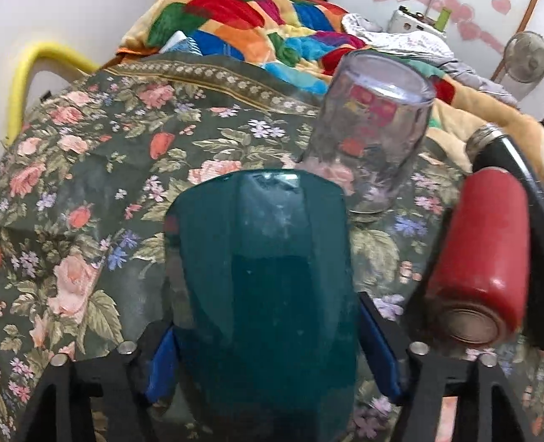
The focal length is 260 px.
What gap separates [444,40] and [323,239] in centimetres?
181.8

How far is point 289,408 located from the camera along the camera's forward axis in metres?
0.061

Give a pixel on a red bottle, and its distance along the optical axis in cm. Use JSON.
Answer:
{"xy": [479, 261], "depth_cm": 8.8}

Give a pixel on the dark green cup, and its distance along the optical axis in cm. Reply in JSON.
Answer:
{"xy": [261, 295], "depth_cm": 6.3}

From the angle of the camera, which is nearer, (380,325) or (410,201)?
(380,325)

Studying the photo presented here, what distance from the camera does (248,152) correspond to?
0.567 feet

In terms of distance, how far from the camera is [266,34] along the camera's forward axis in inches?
17.46

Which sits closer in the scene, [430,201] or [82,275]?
[82,275]

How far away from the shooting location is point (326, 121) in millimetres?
132

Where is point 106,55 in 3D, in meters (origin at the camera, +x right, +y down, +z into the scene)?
(-0.861, -0.875, 0.933)

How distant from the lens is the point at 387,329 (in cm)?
8.0

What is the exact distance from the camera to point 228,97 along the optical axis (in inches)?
12.71

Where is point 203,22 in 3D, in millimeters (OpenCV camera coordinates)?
(-129, -374, 365)

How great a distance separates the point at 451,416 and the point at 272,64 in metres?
0.479

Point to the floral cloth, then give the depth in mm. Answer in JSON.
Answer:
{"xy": [63, 211], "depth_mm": 149}

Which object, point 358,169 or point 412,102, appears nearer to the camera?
point 412,102

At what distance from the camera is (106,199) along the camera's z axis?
6.51 inches

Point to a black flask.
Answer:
(542,253)

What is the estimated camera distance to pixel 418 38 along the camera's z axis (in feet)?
1.933

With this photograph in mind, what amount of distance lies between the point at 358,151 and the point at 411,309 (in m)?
0.092

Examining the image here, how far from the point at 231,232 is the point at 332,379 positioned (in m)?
0.053

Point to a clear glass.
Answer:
(369,135)
